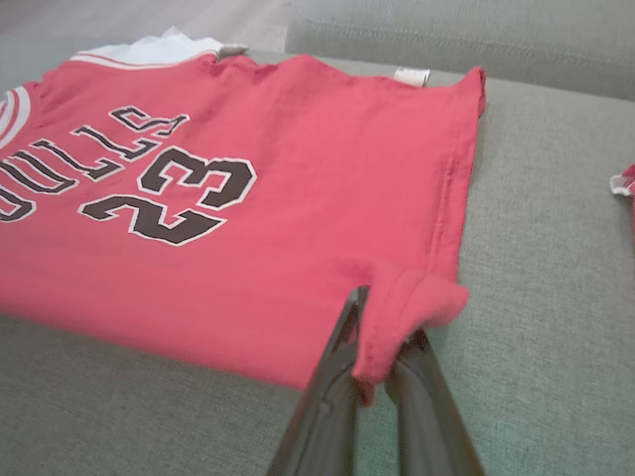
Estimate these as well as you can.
Prompt: What is the distance between the camera and the point at [65, 56] (cm)? Digits only.
Response: 44.7

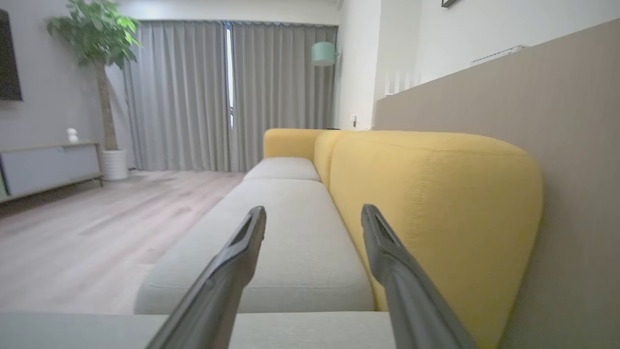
Prompt: What is the distance between the camera and the point at [232, 21] (cm)? Digits only.
Response: 309.5

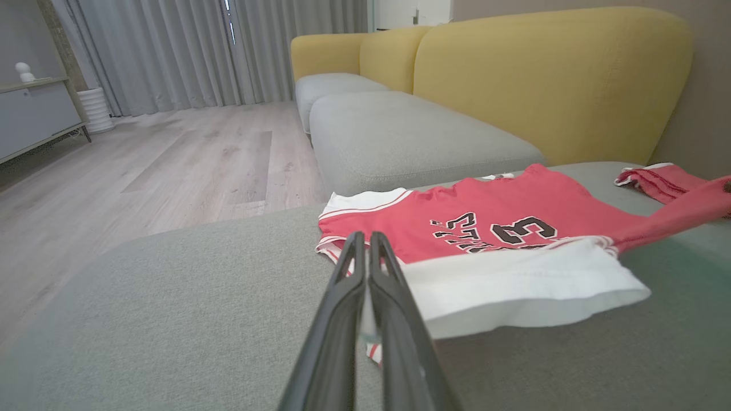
Prompt: What is the distance between the camera and the yellow backrest at pixel [548, 80] (cm)? Digits only.
Response: 75.5

